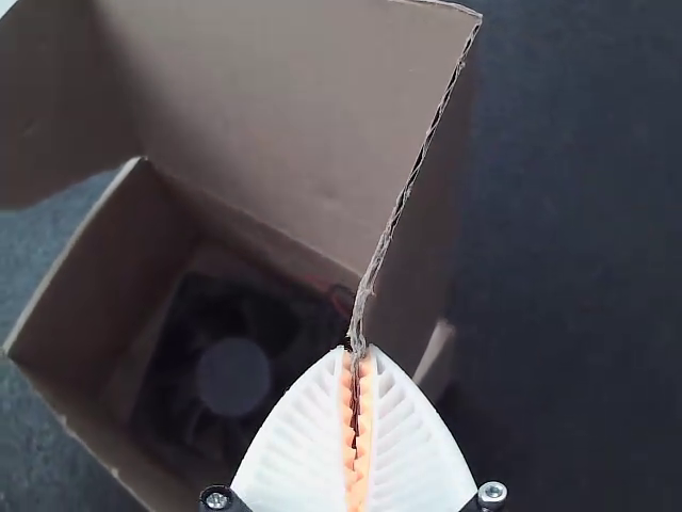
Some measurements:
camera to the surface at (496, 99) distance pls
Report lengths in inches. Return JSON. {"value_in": 14.0}
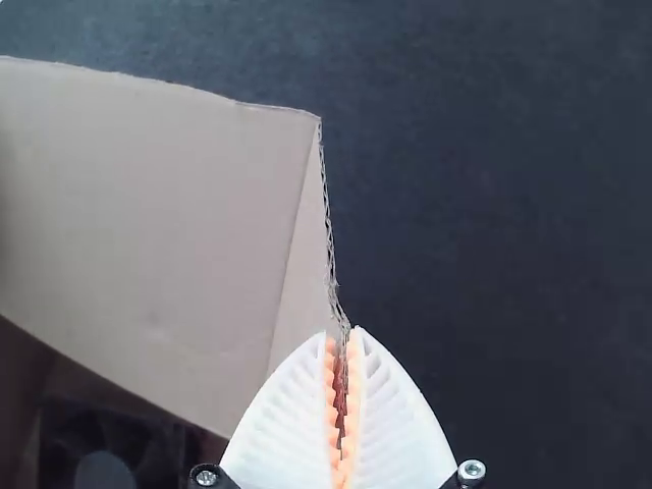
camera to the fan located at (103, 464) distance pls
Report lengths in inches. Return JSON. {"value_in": 10.0}
